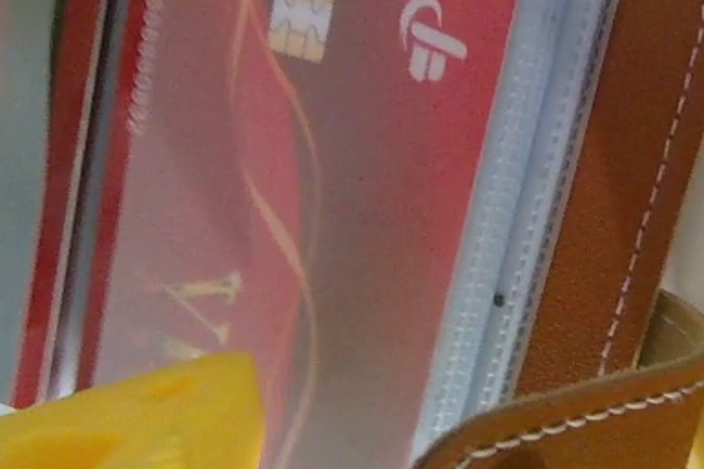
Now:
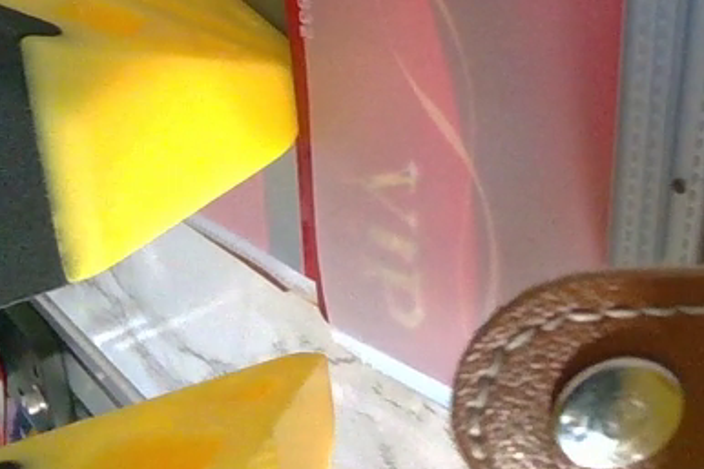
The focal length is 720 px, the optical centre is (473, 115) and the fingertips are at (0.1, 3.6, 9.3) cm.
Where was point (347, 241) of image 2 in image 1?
[131, 353]
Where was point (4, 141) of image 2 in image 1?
out of view
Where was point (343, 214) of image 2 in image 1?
[135, 323]
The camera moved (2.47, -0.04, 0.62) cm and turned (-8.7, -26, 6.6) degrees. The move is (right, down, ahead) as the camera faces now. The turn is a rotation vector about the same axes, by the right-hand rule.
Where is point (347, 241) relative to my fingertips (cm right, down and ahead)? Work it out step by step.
Match in image 1: (131, 353)
Lens distortion: small
Corrected for the turn = (131, 353) rotated by (8.7, 26, -6.6) degrees = (505, 235)
Disparity in x = 505 - 347 = 158 px
Pixels from centre = 505 - 473 = 32 px
Depth = (focal length · move right - pixels from centre · move ahead) / disparity = (720 · 2.47 - 32 · 0.62) / 158 = (1778.4 - 19.84) / 158 = 1758.56 / 158 = 11.1 cm
Right of the camera = (x - centre x) · depth / focal length = (347 - 473) · 11.1 / 720 = -1.9 cm
Down from the camera = (y - centre y) · depth / focal length = (241 - 115) · 11.1 / 720 = 1.9 cm
Offset = (right, down, depth) - fingertips = (-1.9, 1.9, 11.1) - (0.1, 3.6, 9.3) = (-2.0, -1.7, 1.8) cm
Is that point where the fingertips would close? no
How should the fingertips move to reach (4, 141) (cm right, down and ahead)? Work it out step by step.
Match in image 1: out of view, so can't triangulate
Depth ≈ 8.9 cm
Right of the camera = (x - centre x) · depth / focal length = (4 - 473) · 8.9 / 720 = -5.8 cm
Down from the camera = (y - centre y) · depth / focal length = (141 - 115) · 8.9 / 720 = 0.3 cm
Offset = (right, down, depth) - fingertips = (-5.8, 0.3, 8.9) - (0.1, 3.6, 9.3) = (-5.9, -3.3, -0.4) cm
Is that point where the fingertips would close? no
